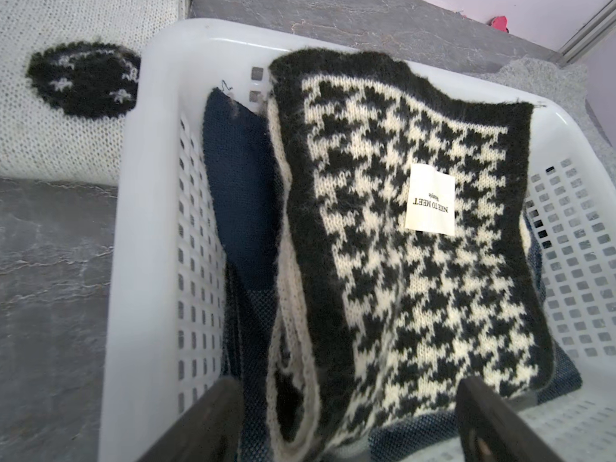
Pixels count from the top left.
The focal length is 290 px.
Q1. How far from the camera would you say the black-and-white patterned cloth seen at x=407, y=311 is? Reply in plain English.
A1. The camera is 191 mm from the black-and-white patterned cloth seen at x=407, y=311.

Q2. How far is the black-and-white patterned cloth seen at x=407, y=311 laterally from where the fingertips are? Reply in plain English.
A2. Just about 43 mm right.

